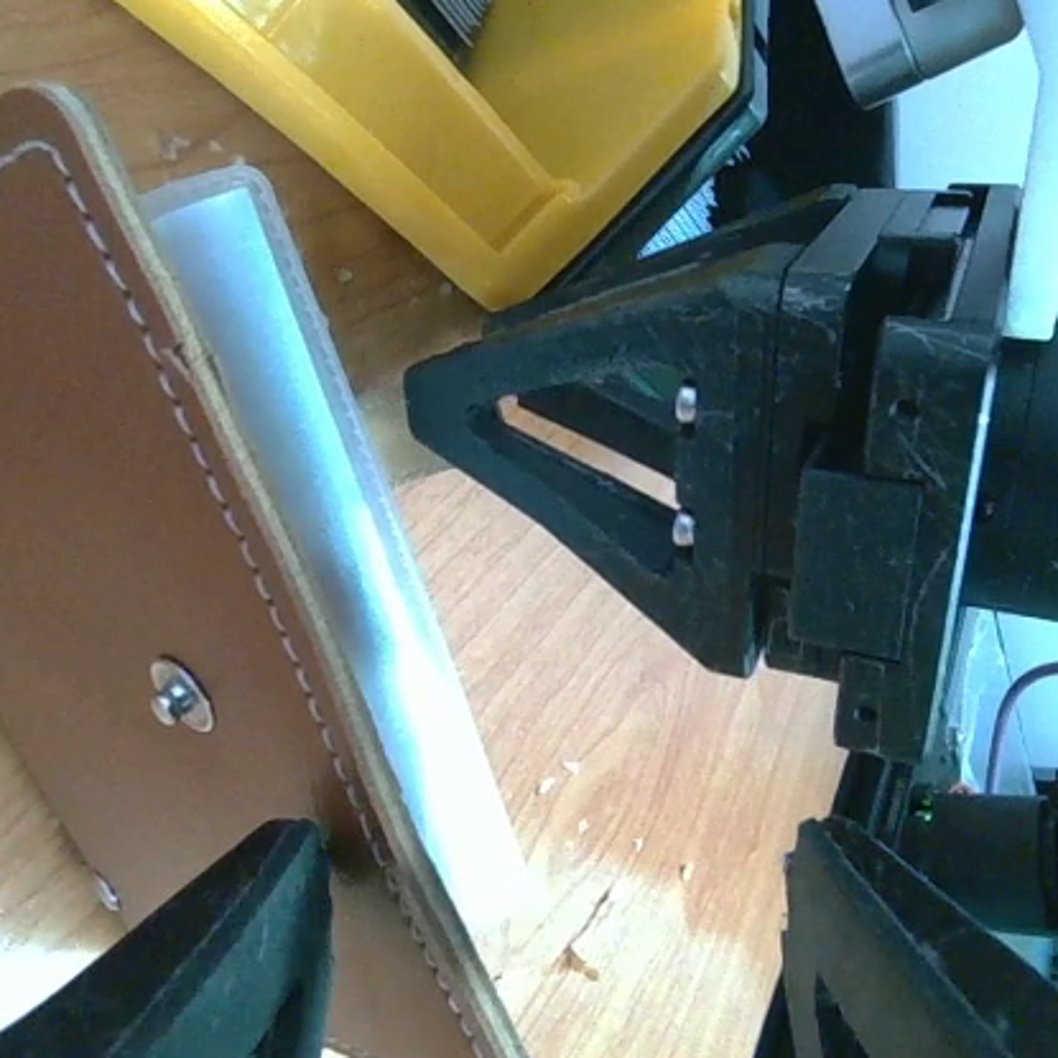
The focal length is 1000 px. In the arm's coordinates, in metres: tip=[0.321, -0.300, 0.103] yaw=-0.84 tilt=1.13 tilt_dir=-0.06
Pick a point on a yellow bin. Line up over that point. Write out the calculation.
Yellow bin: pixel (506, 159)
Where the gripper would land: (121, 850)
Error right in the picture ≈ 0.052 m
Error up in the picture ≈ 0.125 m
Picture right, in the arm's axes = (cos(yaw), sin(yaw)) = (cos(-0.84), sin(-0.84)) = (0.667, -0.745)
Picture up, in the arm's axes = (-sin(yaw), cos(yaw)) = (0.745, 0.667)
Move = error right · picture right + error up · picture up = 0.052 · (0.667, -0.745) + 0.125 · (0.745, 0.667) = (0.128, 0.045) m
New position = tip + move = (0.321, -0.300) + (0.128, 0.045) = (0.449, -0.255) m
Distance to move = √(0.128² + 0.045²) = 0.136 m
Already lined up (within 0.02 m)? 0.136 ≥ 0.02, so no
